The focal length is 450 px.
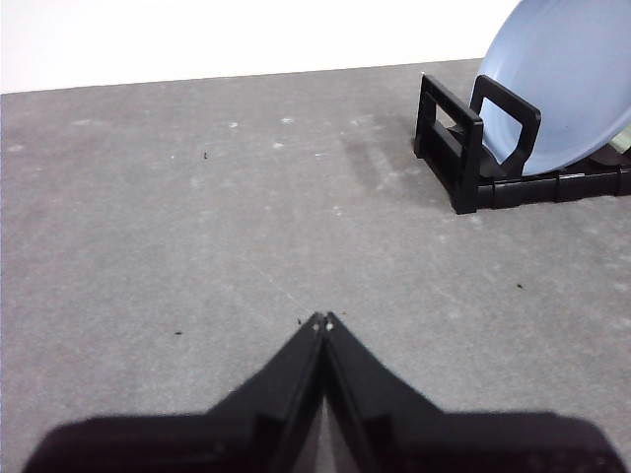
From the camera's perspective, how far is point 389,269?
30.9 cm

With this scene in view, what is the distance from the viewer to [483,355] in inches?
9.77

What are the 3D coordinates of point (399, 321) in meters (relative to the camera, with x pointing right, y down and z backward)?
(0.046, 0.051, -0.270)

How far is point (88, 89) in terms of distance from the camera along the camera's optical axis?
2.113 ft

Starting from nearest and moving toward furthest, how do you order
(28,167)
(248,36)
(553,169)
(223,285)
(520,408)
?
(520,408) < (223,285) < (553,169) < (28,167) < (248,36)

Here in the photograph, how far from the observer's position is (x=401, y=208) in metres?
0.373

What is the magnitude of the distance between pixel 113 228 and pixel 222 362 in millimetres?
171

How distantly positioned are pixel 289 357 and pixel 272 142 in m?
0.407

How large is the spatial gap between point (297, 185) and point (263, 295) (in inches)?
5.65

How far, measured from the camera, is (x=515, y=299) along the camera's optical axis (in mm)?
283

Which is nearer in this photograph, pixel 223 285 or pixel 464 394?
pixel 464 394

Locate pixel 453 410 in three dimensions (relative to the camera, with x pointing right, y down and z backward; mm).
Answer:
(64, 85, -221)

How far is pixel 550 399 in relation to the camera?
8.84 inches

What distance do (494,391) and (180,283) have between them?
20.2 cm

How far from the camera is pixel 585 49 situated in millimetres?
368

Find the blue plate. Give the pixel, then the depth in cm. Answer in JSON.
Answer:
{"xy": [567, 83], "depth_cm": 37.6}

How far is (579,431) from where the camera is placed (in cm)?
5.5

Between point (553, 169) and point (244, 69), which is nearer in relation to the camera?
point (553, 169)
